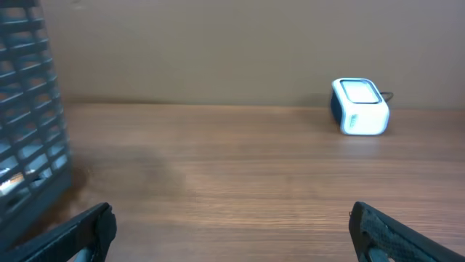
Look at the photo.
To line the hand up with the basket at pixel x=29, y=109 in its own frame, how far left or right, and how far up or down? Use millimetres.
228mm to the left / 21mm down
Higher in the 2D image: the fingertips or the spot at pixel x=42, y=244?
the fingertips
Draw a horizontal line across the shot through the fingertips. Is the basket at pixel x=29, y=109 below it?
no
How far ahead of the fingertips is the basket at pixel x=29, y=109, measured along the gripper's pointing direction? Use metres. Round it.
0.17m
